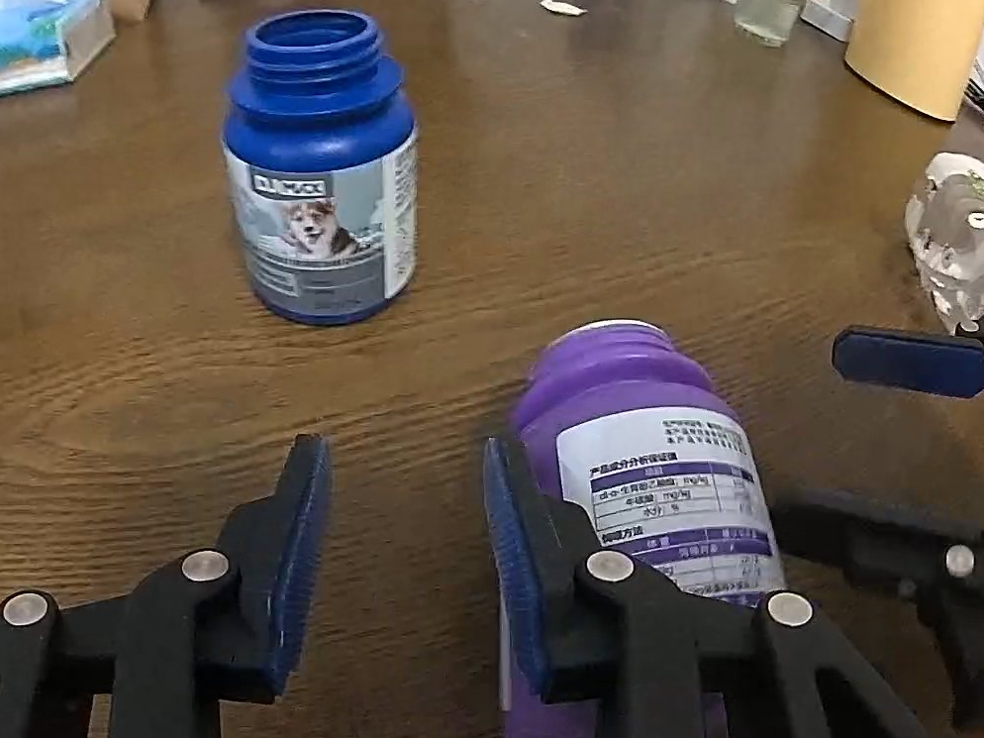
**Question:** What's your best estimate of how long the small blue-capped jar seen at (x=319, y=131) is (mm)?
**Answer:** About 106 mm

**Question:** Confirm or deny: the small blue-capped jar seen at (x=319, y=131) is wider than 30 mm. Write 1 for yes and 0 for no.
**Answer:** 1

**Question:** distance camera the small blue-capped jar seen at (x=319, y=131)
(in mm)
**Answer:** About 171 mm

